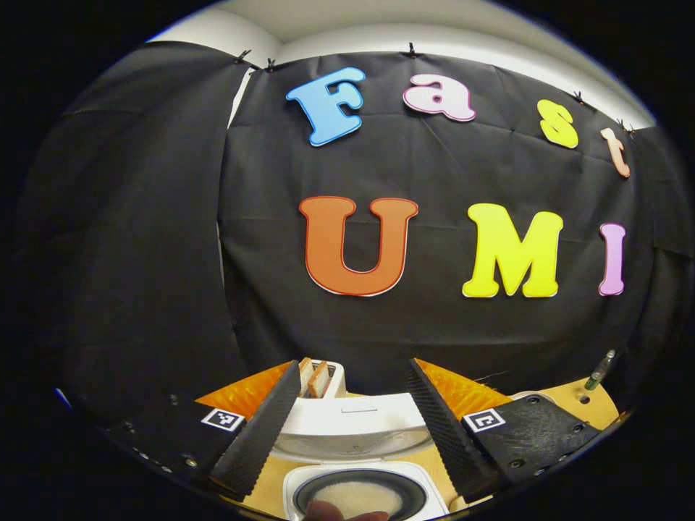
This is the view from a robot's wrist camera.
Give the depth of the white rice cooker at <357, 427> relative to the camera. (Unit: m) Close to 0.12 m.
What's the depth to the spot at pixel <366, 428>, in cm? Somewhere near 12 cm.
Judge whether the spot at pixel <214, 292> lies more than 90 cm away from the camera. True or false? false
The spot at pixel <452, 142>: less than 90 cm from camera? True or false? true
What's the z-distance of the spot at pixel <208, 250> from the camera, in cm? Estimated at 58 cm.
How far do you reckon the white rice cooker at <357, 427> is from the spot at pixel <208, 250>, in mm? 628 mm
